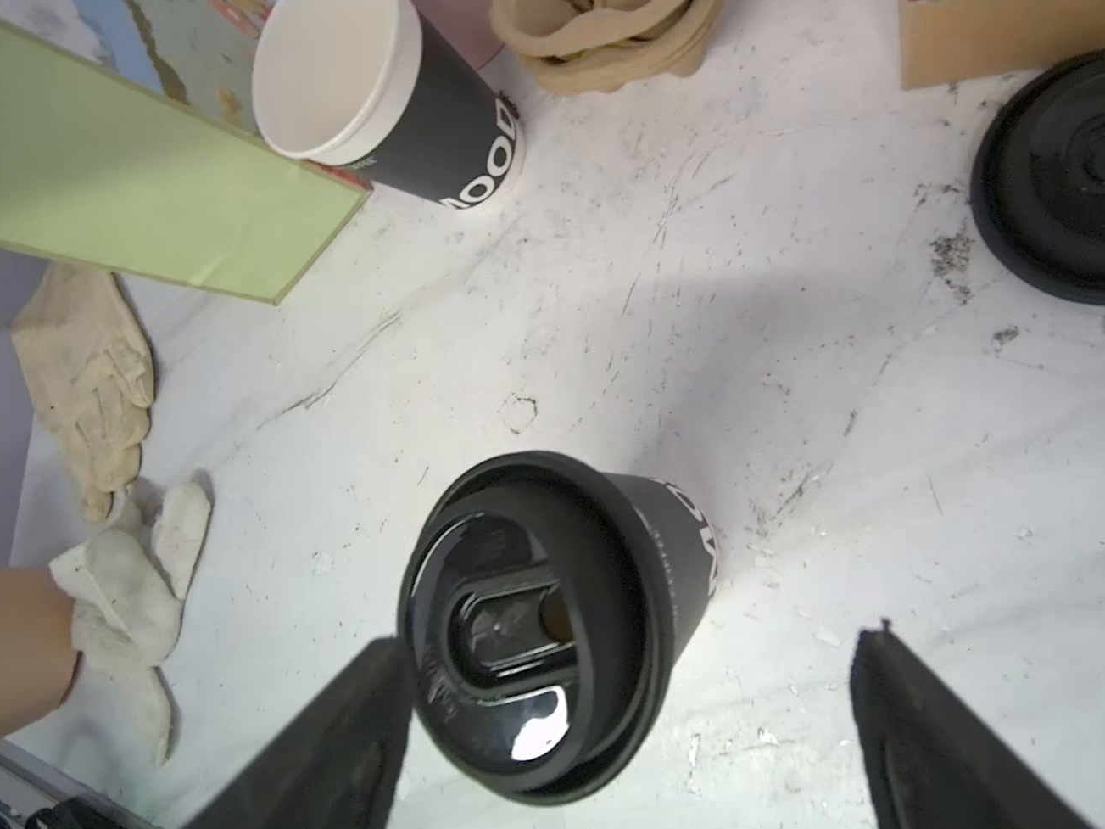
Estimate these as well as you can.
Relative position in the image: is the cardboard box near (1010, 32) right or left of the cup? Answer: right
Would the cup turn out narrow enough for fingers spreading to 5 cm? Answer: No.
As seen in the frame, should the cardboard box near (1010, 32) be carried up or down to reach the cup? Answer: down
